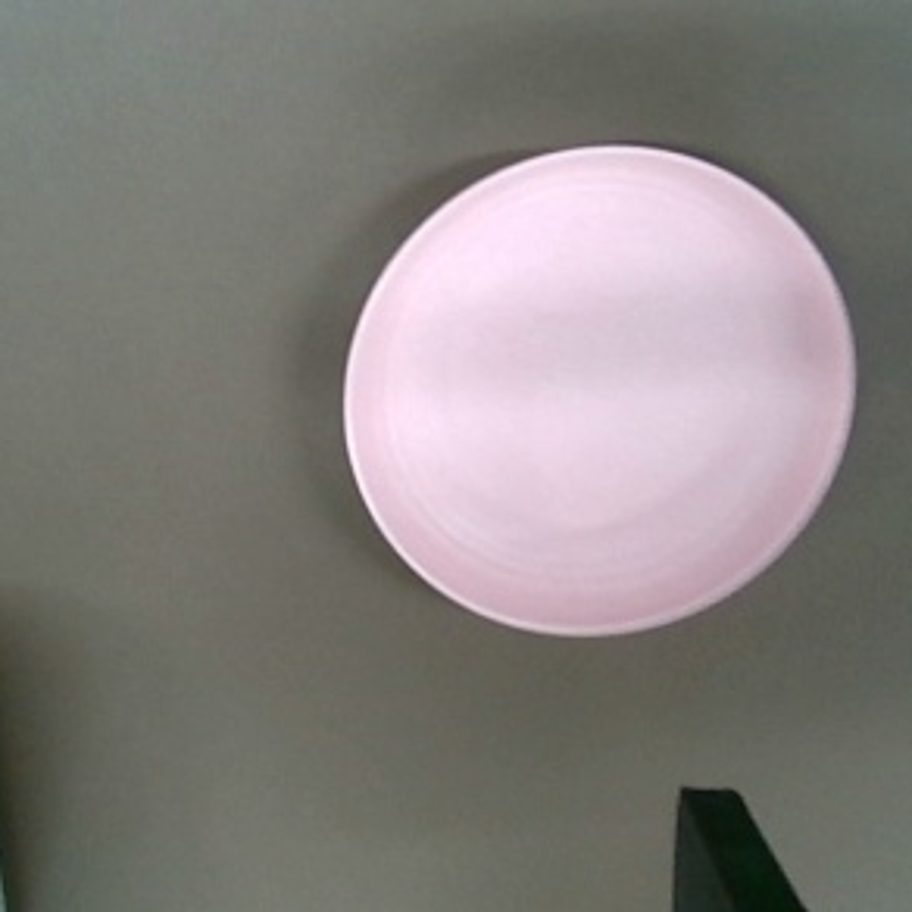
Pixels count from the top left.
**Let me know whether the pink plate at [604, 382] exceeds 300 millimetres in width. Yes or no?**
No

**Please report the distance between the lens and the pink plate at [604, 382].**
Maybe 49.4 centimetres.

